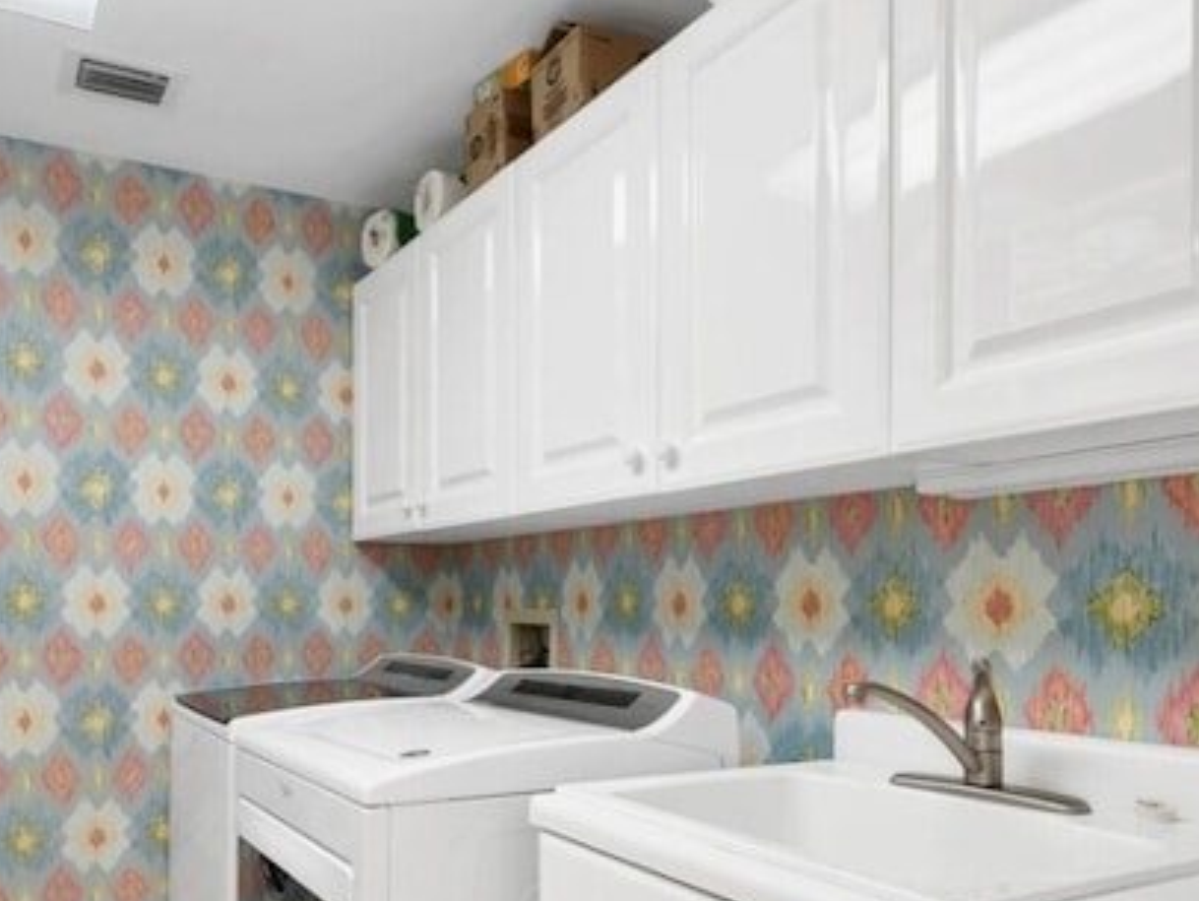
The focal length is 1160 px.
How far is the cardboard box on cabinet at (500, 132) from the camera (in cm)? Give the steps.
Edge pixels: (491, 94), (491, 178)
Physical size ≈ 17.3 cm
Size in the image = 178 − 94 = 84 px
Distance from the camera = focal length × physical size ÷ size in the image = 1160 × 17.3 ÷ 84 = 238.9 cm
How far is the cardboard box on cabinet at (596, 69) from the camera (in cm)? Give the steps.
Edge pixels: (533, 135), (652, 42)
Physical size ≈ 28.5 cm
Size in the image = √((652 − 533)² + (135 − 42)²) = 151 px
Distance from the camera = focal length × physical size ÷ size in the image = 1160 × 28.5 ÷ 151 = 218.9 cm
